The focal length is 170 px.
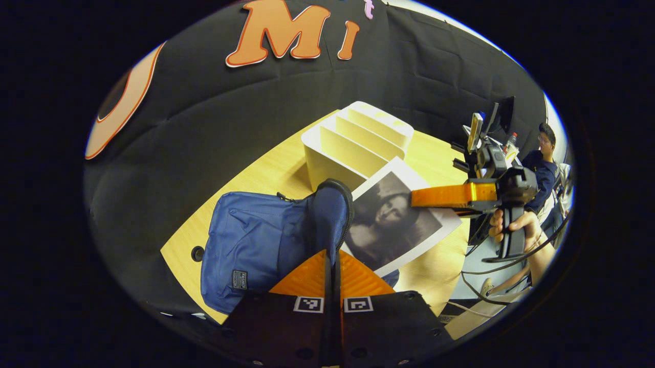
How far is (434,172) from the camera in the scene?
21.81 inches

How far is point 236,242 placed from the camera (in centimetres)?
27.8

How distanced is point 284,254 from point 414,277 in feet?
1.033

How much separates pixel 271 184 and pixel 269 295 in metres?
0.475

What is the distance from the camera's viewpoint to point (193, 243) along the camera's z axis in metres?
0.335

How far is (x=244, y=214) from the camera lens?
12.52 inches

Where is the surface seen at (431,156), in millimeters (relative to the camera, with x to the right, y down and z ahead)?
(470, -160, 619)

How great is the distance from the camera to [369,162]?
396mm

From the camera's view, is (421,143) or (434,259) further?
(421,143)

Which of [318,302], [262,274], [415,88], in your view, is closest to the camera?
[318,302]

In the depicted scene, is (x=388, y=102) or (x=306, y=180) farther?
(x=388, y=102)

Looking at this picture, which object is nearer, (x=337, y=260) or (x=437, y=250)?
(x=337, y=260)

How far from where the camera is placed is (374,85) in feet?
2.541

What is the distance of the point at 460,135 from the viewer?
101.3cm

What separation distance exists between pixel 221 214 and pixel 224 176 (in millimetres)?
221

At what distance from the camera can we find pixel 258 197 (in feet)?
1.165

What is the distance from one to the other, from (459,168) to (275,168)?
0.788 metres

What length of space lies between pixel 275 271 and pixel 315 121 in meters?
0.754

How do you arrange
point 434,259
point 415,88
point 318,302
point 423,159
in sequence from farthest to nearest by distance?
point 415,88 > point 423,159 > point 434,259 > point 318,302

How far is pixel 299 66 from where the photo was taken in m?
0.405

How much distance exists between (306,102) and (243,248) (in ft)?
2.077

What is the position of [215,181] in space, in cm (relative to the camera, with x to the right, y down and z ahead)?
(-35.8, -2.2, 43.4)

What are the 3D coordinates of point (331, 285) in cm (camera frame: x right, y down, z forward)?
(0.3, 7.2, 8.9)
